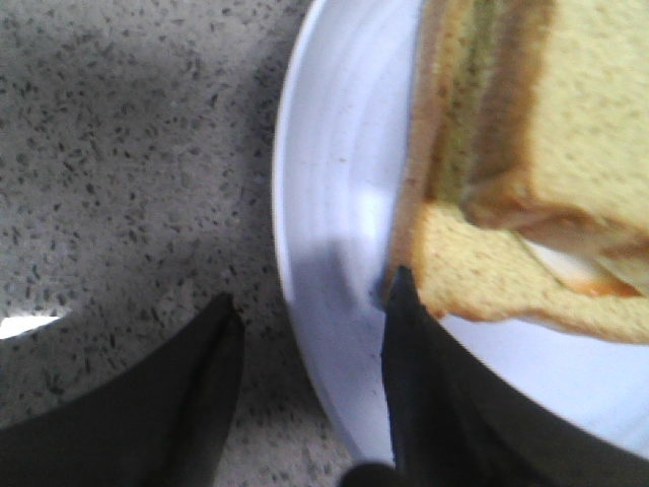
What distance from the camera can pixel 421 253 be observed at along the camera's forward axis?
144 millimetres

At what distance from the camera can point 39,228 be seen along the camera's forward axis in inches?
5.19

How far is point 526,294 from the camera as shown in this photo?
15.5 centimetres

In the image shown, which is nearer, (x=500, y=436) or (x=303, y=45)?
(x=500, y=436)

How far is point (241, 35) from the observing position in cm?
15.3

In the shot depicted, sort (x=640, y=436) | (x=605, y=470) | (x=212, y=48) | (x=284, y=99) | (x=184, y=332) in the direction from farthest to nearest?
1. (x=640, y=436)
2. (x=212, y=48)
3. (x=284, y=99)
4. (x=184, y=332)
5. (x=605, y=470)

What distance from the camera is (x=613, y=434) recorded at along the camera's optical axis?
0.192m

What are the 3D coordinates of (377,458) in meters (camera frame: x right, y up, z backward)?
(0.014, -0.064, -0.135)

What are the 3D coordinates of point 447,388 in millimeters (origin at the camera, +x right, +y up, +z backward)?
(21, -29, -85)

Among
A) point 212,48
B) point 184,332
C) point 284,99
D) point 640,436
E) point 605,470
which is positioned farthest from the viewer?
point 640,436

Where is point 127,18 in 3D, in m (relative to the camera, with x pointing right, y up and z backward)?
(-0.056, 0.057, -0.142)

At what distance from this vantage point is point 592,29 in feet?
0.399

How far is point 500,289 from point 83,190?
12.3 cm

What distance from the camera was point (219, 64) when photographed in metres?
0.150

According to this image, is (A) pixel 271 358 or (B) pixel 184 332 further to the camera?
(A) pixel 271 358

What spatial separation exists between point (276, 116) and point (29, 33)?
69 millimetres

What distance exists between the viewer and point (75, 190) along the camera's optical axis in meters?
0.135

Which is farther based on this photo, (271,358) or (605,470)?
(271,358)

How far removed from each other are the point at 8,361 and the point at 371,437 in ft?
0.318

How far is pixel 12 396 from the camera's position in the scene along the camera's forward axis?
0.128 meters

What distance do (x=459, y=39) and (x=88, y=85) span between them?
10.7 centimetres

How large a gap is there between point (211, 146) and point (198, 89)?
17mm
